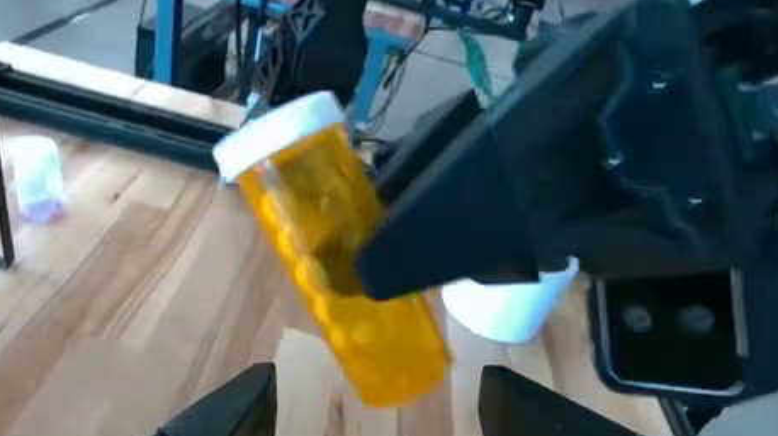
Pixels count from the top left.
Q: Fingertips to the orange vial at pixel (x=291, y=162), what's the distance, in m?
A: Close to 0.052 m.
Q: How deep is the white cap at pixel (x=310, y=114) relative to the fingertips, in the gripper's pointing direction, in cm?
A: Roughly 2.7 cm.
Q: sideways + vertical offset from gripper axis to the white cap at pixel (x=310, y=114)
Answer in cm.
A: Aligning the claw with the white cap at pixel (x=310, y=114) in the tool frame takes 1.6 cm left and 5.2 cm up.
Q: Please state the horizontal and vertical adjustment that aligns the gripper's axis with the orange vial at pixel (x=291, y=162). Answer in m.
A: To center the orange vial at pixel (x=291, y=162) on the tool axis, the gripper moves 0.020 m left and 0.042 m up.
